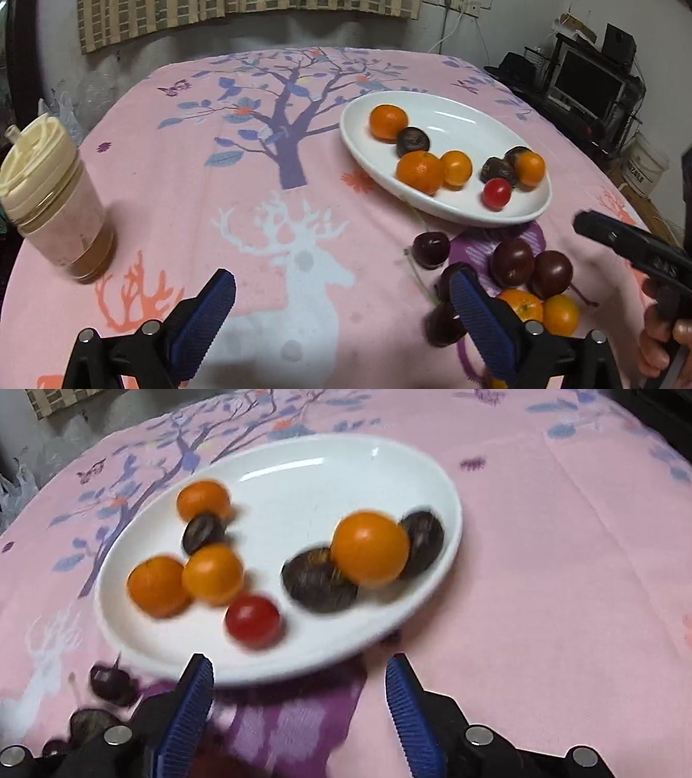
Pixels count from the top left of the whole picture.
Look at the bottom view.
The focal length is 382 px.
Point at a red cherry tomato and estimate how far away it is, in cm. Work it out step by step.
Pixel: (254, 619)
Opposite edges: (233, 602), (276, 643)
Size in pixels = √((276 - 233)² + (643 - 602)²) = 59 px
True size ≈ 3.0 cm
Depth = focal length × true size / size in pixels = 382 × 3.0 / 59 = 19.4 cm
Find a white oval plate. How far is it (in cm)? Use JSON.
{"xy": [311, 466], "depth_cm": 33.5}
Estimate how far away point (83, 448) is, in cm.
122.2
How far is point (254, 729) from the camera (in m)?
0.176
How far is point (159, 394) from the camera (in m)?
1.101
